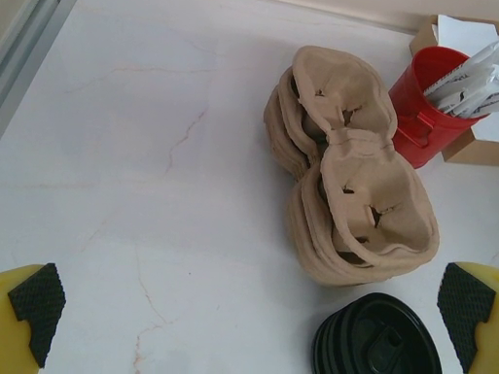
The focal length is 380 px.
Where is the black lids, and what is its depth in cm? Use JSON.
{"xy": [377, 335], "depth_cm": 32.1}
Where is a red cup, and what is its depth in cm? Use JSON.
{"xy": [426, 107], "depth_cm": 37.3}
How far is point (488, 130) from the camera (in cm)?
44.8
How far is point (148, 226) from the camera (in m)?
0.38
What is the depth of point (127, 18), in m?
0.52
